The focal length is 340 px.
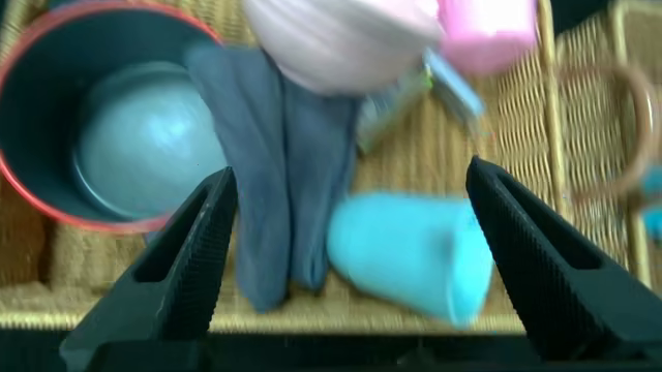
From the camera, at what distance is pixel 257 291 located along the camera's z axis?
210mm

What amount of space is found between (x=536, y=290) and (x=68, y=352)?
0.337ft

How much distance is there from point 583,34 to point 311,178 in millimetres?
321

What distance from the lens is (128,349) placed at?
59 mm

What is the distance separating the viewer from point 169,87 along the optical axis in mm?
265

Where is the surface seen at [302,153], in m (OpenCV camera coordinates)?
(-0.016, -0.022, 0.239)

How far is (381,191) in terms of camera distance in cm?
29.5

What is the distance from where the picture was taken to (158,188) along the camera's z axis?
25.3cm

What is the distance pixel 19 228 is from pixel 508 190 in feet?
0.906

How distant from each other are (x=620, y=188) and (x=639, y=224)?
0.248ft

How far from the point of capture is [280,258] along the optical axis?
0.215 metres

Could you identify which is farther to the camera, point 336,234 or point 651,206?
point 651,206

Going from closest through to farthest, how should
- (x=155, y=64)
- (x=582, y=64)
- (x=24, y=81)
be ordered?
(x=24, y=81), (x=155, y=64), (x=582, y=64)

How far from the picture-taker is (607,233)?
0.299m

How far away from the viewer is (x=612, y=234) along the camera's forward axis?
294 mm

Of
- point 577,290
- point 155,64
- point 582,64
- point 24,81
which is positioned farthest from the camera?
point 582,64

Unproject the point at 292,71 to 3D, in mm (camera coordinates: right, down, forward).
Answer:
(-22, -76, 225)

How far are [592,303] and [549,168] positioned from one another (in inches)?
9.99

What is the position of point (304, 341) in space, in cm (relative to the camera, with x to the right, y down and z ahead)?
(-1.6, 12.8, 27.2)

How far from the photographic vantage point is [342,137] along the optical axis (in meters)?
0.259

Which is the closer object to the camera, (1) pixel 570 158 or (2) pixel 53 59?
(2) pixel 53 59

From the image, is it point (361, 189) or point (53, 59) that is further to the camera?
point (361, 189)

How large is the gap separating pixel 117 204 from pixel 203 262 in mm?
199
